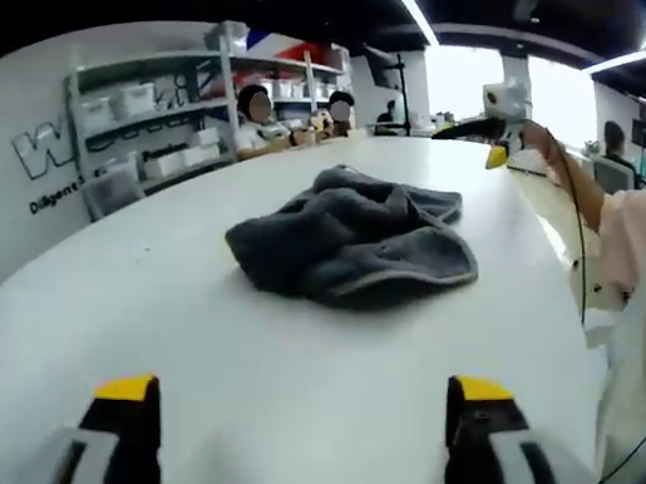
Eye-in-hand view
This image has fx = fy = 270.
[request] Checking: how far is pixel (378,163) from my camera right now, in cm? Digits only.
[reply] 83.1
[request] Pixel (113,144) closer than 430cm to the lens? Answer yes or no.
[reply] Yes.
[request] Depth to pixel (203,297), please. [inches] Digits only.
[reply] 10.1
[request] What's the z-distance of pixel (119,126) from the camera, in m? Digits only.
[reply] 1.378
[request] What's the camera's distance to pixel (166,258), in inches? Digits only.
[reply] 13.9
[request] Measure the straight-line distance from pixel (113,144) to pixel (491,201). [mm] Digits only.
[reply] 2789
